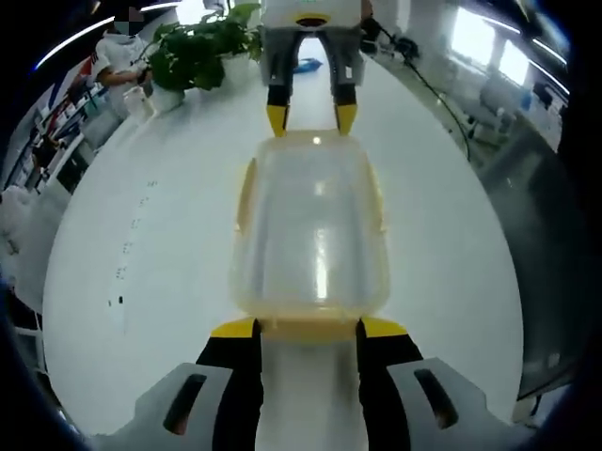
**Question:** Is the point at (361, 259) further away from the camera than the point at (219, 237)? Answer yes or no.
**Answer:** no

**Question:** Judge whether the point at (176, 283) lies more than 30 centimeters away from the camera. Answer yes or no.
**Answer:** no

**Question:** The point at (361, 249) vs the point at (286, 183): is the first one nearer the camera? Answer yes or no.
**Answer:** yes

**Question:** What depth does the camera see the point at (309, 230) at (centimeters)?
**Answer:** about 20.5 centimeters

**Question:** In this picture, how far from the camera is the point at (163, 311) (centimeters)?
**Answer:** about 17.1 centimeters

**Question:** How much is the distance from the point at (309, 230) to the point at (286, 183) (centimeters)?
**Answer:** about 7.3 centimeters

